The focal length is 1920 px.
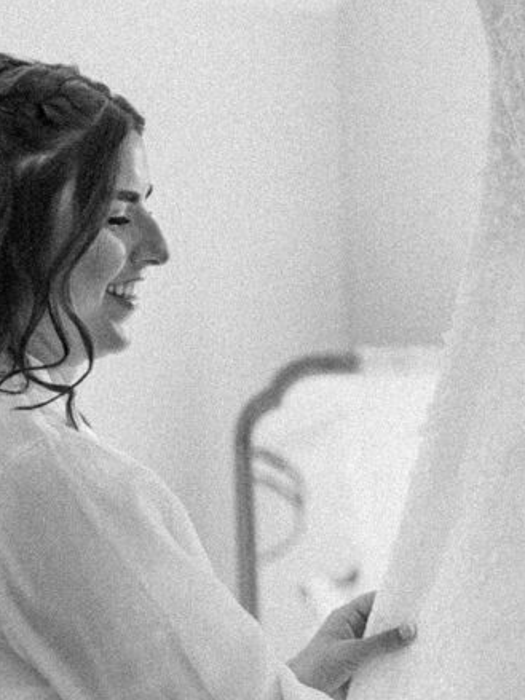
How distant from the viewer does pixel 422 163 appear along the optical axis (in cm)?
327

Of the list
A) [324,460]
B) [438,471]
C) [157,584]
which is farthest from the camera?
[324,460]

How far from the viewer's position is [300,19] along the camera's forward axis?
3320 millimetres

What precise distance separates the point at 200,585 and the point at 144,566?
41 millimetres

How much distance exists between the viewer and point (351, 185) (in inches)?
133

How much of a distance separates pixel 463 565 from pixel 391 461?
1508mm

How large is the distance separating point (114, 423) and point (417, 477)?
4.57 feet

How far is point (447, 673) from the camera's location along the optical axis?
1.54 m

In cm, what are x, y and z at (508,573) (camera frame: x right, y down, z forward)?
(20, 18, 154)

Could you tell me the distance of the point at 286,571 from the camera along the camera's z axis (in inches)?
122

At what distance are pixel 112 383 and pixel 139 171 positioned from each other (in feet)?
5.14

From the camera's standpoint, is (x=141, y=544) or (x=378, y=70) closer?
(x=141, y=544)

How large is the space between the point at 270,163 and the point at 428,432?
5.51 feet

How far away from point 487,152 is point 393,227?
1683mm

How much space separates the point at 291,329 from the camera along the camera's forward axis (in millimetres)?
3297

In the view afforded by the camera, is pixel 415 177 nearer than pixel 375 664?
No

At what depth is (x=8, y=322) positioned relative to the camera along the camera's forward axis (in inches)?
53.1

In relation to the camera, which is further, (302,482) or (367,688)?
(302,482)

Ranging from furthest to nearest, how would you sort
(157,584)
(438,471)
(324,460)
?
(324,460) → (438,471) → (157,584)

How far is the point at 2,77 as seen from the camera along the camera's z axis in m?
1.37

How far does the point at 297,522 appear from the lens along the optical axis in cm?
310

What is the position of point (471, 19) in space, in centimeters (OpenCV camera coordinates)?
(34, -54, 320)

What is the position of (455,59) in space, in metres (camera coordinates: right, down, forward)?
(0.32, -0.48, 3.23)
